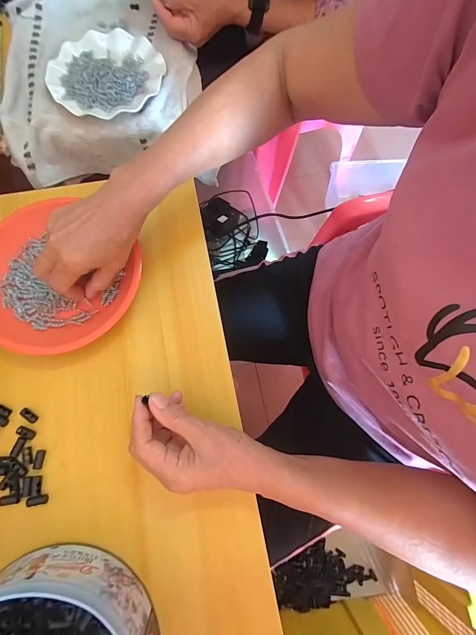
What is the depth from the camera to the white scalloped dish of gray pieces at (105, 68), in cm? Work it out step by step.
Opposite edges: (45, 73), (166, 73)
Physical size parallel to the image plane ≈ 20.0 cm
Size in pixels = 166 - 45 = 121 px
Focal length ≈ 310 px
Distance from the camera = focal length × physical size / size in pixels = 310 × 20.0 / 121 = 51.2 cm
